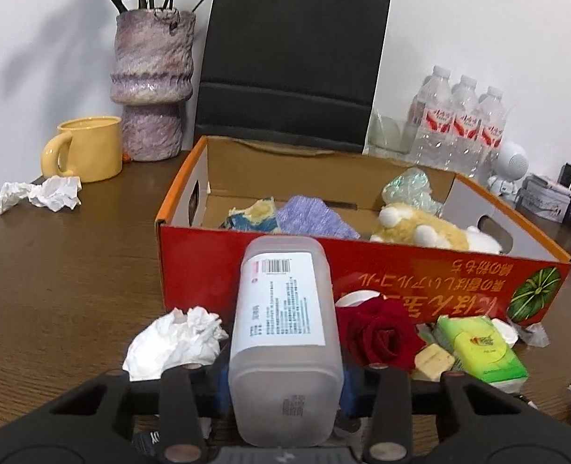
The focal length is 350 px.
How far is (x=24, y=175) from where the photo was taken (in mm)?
606

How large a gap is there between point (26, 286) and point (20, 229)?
115 mm

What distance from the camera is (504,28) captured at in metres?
0.523

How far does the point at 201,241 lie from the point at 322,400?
0.354ft

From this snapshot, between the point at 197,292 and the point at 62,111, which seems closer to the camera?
the point at 197,292

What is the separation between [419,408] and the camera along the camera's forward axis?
8.8 centimetres

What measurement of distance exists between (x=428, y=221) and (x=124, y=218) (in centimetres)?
29.2

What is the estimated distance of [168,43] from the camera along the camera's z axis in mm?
433

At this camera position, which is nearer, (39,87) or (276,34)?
(276,34)

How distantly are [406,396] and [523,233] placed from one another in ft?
1.015

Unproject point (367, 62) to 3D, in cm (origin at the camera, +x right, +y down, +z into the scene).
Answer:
(11.8, -25.0, 46.0)

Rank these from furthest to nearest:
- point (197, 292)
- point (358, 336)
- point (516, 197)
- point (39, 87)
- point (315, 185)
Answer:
1. point (516, 197)
2. point (39, 87)
3. point (315, 185)
4. point (197, 292)
5. point (358, 336)

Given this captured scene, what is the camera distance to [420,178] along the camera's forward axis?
384 millimetres

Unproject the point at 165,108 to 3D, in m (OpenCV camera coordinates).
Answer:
(-0.182, -0.193, 0.493)

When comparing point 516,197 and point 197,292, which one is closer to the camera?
point 197,292

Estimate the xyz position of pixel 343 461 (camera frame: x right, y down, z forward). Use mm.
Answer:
(11, 41, 53)

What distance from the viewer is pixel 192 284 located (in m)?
0.198

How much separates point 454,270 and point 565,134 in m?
0.751

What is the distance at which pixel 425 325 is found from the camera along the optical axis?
0.233m

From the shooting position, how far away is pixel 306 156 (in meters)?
0.401

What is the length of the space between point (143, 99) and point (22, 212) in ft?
0.768

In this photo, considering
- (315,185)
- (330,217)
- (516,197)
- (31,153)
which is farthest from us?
(516,197)

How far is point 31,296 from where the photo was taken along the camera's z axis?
20.9cm
